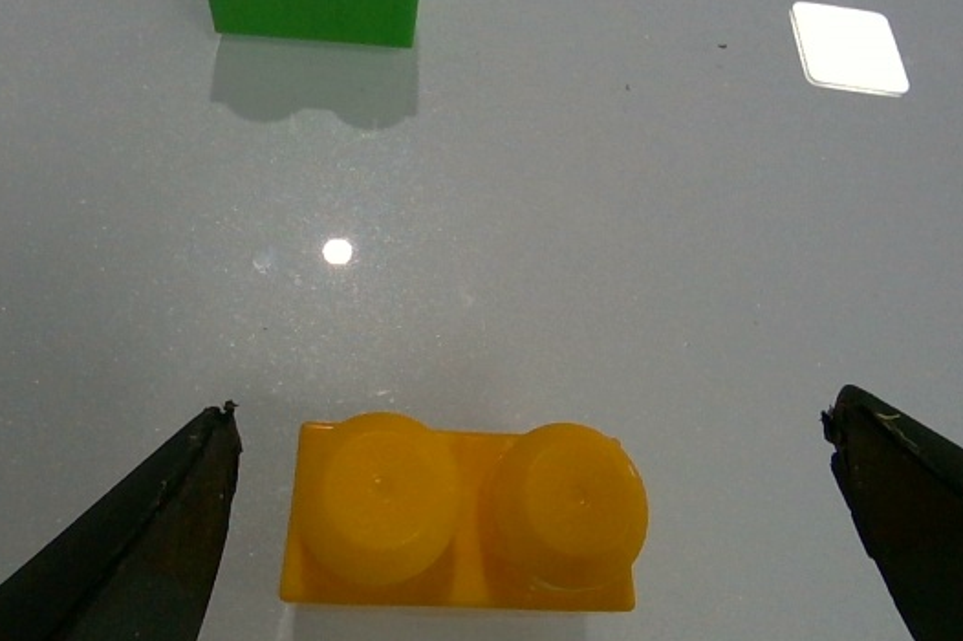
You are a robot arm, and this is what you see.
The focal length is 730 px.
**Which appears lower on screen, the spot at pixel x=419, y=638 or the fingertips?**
The spot at pixel x=419, y=638

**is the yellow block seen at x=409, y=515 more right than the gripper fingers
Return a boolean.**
False

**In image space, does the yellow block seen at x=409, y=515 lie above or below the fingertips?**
Below

